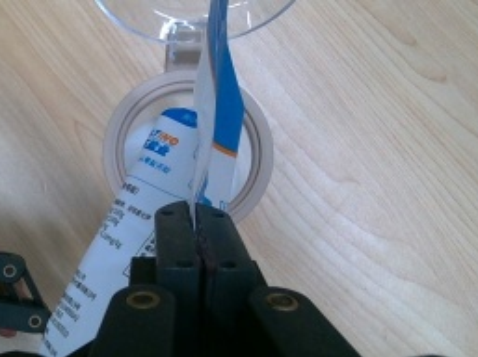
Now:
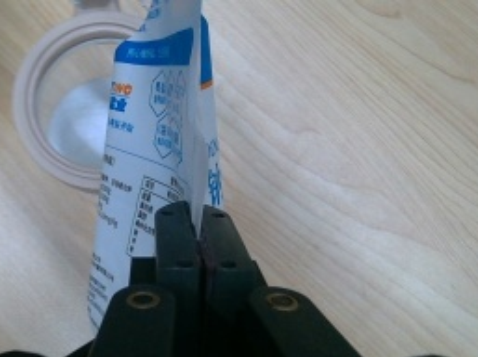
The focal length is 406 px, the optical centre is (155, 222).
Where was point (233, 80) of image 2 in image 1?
[285, 125]
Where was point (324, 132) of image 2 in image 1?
[364, 184]
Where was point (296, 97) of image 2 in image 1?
[342, 148]
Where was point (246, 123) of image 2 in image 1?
[293, 167]
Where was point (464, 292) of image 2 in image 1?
[475, 345]
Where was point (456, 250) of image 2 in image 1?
[473, 305]
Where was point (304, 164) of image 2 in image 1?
[343, 212]
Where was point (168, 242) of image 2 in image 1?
on the gripper
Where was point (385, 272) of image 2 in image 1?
[407, 319]
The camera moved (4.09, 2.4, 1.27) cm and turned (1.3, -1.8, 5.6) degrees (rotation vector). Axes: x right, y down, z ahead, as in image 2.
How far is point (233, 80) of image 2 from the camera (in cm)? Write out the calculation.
Match in image 1: (285, 125)
Lens distortion: small
Corrected for the turn = (285, 125) rotated by (-1.3, 1.8, -5.6) degrees = (289, 121)
Parallax in x = 289 − 233 = 56 px
Pixels from centre = 289 − 155 = 134 px
Depth = (focal length × move right − pixels from centre × move ahead) ÷ parallax = (406 × 4.09 − 134 × 1.27) ÷ 56 = (1660.54 − 170.18) ÷ 56 = 1490.36 ÷ 56 = 26.6 cm
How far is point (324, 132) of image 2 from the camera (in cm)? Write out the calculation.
Match in image 1: (364, 184)
Lens distortion: small
Corrected for the turn = (364, 184) rotated by (-1.3, 1.8, -5.6) degrees = (375, 172)
Parallax in x = 375 − 324 = 51 px
Pixels from centre = 375 − 155 = 220 px
Depth = (focal length × move right − pixels from centre × move ahead) ÷ parallax = (406 × 4.09 − 220 × 1.27) ÷ 51 = (1660.54 − 279.4) ÷ 51 = 1381.14 ÷ 51 = 27.1 cm
